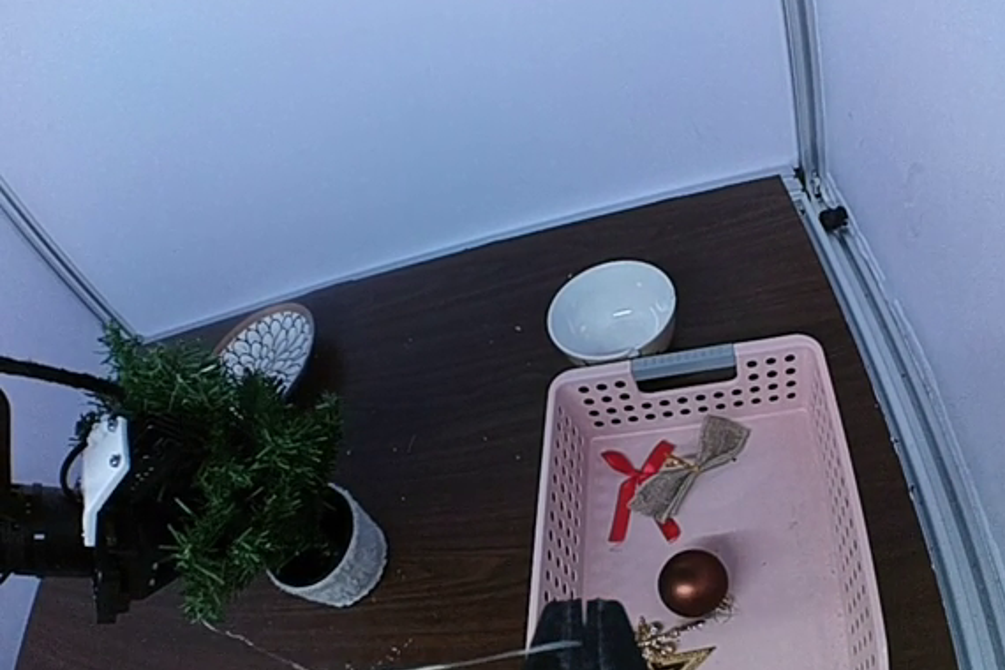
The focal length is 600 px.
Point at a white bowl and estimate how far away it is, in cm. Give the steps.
Location: (612, 314)
Edge pixels: (547, 323), (674, 300)
Span in pixels = sqrt((674 - 547)^2 + (323 - 300)^2) = 129 px
Real span: about 11.6 cm
Depth = focal length * real span / span in pixels = 600 * 11.6 / 129 = 54.0 cm
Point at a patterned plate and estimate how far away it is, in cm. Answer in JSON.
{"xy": [272, 341], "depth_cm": 74.7}
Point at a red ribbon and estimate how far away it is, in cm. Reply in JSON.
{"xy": [663, 450], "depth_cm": 48.1}
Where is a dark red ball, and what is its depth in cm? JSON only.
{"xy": [695, 577], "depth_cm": 36.3}
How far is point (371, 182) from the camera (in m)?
0.73
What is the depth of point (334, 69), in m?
0.62
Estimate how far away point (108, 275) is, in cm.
83.1
